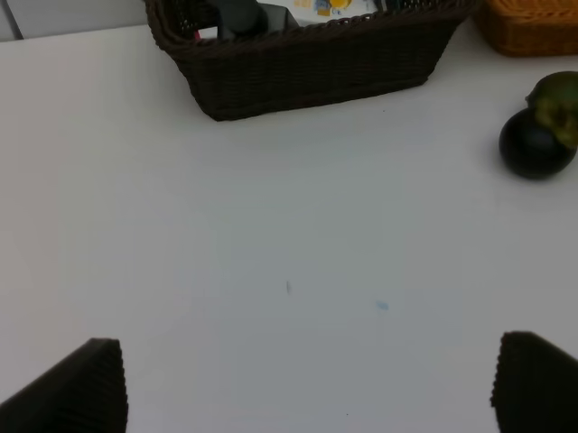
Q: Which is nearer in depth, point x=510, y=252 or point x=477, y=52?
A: Point x=510, y=252.
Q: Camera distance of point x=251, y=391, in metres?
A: 0.375 m.
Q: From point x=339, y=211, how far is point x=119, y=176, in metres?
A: 0.197 m.
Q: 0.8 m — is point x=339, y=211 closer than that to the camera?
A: Yes.
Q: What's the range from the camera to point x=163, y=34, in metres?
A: 0.460 m.
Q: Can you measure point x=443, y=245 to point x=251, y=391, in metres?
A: 0.193 m.
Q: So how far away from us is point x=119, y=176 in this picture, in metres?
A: 0.489 m.
